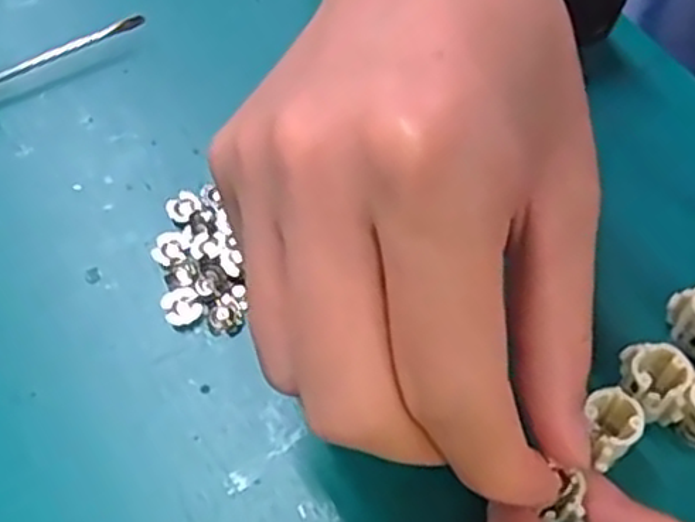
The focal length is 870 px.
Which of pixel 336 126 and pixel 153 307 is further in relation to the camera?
pixel 153 307

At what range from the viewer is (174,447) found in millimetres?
242

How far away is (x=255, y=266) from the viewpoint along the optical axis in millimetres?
189

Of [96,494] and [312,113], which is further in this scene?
[96,494]

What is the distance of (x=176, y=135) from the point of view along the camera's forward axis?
294 mm

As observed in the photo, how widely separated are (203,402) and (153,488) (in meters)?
0.03

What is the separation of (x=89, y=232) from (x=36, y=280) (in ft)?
0.07

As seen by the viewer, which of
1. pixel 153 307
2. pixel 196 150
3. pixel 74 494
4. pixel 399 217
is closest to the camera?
pixel 399 217

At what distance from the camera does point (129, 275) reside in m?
0.27

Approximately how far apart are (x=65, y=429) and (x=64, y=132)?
0.359 feet

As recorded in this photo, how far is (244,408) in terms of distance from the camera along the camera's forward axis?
9.71 inches

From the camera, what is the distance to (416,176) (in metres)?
0.16

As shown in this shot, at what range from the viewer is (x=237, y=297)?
26.1 cm

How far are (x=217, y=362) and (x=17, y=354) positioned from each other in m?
0.06

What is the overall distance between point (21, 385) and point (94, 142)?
0.293ft

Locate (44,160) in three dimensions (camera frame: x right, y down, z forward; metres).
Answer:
(-0.105, -0.035, 0.291)

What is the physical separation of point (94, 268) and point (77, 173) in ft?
0.13

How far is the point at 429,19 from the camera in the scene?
17.9 centimetres

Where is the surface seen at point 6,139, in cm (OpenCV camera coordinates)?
(-12.1, -4.3, 29.7)

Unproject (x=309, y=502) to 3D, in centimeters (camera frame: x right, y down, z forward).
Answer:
(-1.0, 6.5, 23.5)

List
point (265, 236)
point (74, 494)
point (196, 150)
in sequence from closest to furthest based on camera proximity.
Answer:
point (265, 236) → point (74, 494) → point (196, 150)

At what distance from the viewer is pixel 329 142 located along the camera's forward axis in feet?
0.55

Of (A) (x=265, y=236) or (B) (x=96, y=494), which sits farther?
(B) (x=96, y=494)
